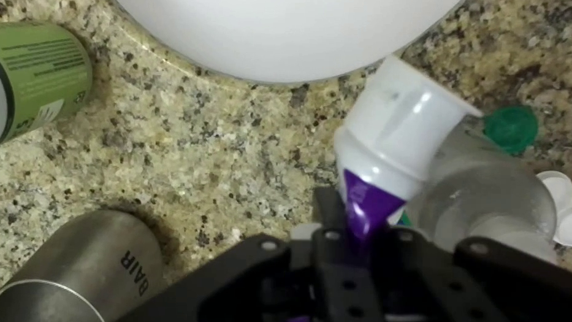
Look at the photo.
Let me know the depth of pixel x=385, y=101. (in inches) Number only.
5.0
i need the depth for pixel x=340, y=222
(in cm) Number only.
13.6
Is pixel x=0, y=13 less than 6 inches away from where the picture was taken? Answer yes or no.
No.
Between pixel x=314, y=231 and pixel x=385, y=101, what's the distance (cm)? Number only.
4.2
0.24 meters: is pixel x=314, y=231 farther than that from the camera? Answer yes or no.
No.
